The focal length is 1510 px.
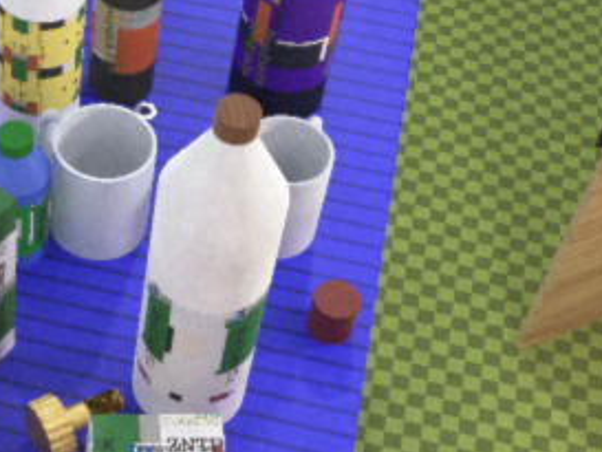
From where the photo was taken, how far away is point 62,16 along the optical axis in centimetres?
121.2

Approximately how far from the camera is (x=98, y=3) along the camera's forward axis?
1292 millimetres

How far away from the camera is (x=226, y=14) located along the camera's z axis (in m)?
1.47

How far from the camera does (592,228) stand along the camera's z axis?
6.671 ft

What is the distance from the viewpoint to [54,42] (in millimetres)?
1230

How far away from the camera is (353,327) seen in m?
1.24

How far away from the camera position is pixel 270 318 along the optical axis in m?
1.24
